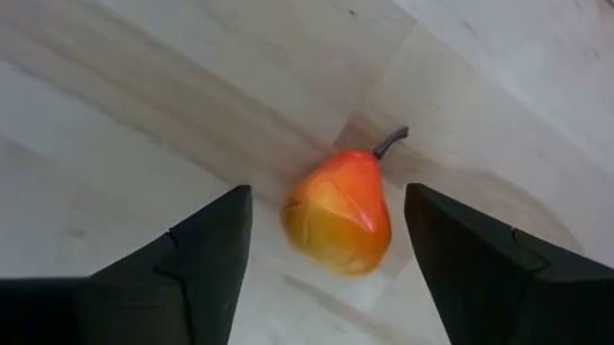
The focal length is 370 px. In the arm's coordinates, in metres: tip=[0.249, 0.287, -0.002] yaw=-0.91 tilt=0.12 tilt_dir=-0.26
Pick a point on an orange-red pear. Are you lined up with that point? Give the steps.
Orange-red pear: pixel (337, 211)
Where the gripper would land: (338, 203)
Offset right in the picture ≈ -0.004 m
Offset up in the picture ≈ 0.007 m, after correcting for the viewing angle (in raw pixels, the point is below the landing spot)
Picture right, in the arm's axes = (cos(yaw), sin(yaw)) = (cos(-0.91), sin(-0.91)) = (0.614, -0.790)
Picture up, in the arm's axes = (-sin(yaw), cos(yaw)) = (0.790, 0.614)
Move = offset right × picture right + offset up × picture up = -0.004 × (0.614, -0.790) + 0.007 × (0.790, 0.614) = (0.003, 0.007) m
Target = tip + move = (0.249, 0.287) + (0.003, 0.007) = (0.252, 0.294) m
Length of the move = √(0.003² + 0.007²) = 0.008 m
Lined up (within 0.02 m)? 0.008 < 0.02, so yes
